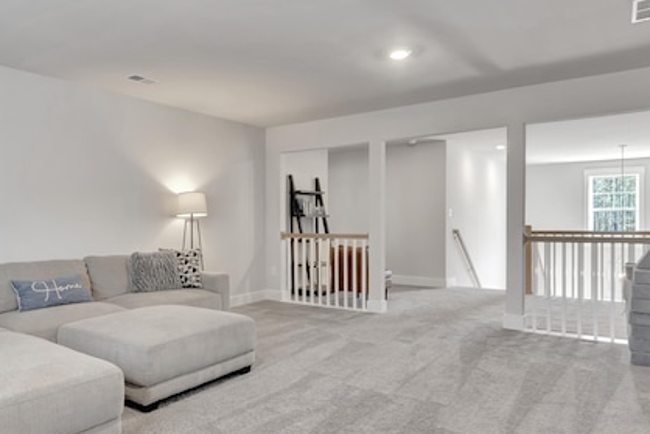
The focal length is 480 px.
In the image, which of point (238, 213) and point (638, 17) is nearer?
point (638, 17)

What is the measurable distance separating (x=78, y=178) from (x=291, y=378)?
278 centimetres

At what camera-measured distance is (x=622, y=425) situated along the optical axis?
2.70m

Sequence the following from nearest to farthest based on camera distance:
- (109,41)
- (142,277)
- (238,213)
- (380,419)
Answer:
1. (380,419)
2. (109,41)
3. (142,277)
4. (238,213)

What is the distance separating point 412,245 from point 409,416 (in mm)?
5898

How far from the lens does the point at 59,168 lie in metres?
4.13

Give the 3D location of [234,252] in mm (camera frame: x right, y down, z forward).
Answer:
(-1201, 470, 6109)

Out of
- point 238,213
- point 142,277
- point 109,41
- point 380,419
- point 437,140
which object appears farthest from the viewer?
point 437,140

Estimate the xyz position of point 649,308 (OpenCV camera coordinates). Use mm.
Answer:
(2386, 695, 3851)

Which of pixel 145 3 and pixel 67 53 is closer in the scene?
pixel 145 3

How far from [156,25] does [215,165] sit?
2.83 m

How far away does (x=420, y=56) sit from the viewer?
3959 millimetres

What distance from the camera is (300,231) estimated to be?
23.5 ft

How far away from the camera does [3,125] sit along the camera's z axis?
3734 millimetres

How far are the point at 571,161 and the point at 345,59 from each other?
28.2ft

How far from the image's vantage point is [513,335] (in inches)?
187

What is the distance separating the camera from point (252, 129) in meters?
6.50

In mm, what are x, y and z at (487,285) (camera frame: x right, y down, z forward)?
(3192, 1389, 9961)

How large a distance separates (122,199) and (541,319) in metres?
4.71

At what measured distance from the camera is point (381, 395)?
9.82ft

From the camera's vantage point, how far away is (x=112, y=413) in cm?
209

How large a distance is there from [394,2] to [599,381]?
2831 millimetres

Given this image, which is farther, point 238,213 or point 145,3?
point 238,213
